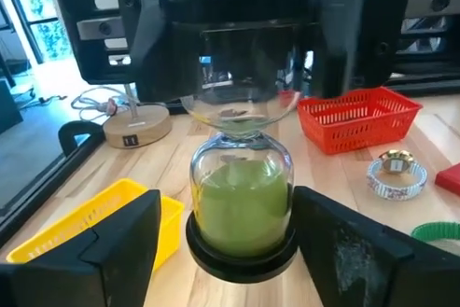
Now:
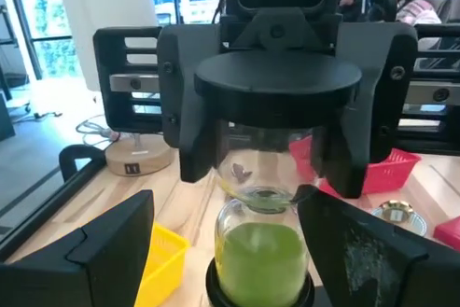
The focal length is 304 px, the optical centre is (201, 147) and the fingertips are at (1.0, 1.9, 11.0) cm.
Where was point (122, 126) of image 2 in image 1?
[96, 78]
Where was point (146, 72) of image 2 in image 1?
[115, 15]
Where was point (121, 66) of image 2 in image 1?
[89, 12]
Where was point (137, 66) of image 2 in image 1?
[106, 11]
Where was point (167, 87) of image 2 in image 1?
[130, 22]
